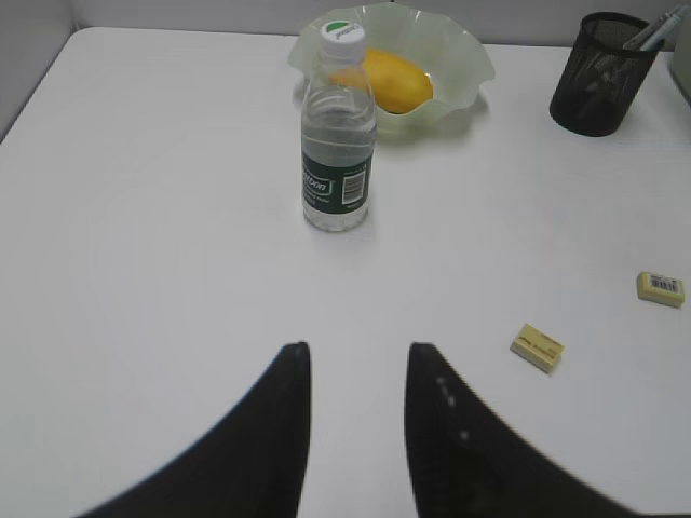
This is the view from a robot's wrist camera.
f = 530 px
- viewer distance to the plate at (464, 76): 60.4 cm.
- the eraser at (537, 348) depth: 39.1 cm.
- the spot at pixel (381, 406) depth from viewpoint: 36.4 cm.
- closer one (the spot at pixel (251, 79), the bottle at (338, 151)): The bottle at (338, 151).
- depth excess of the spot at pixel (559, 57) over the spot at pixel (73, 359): 32.0 cm.
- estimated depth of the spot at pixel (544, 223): 49.1 cm.
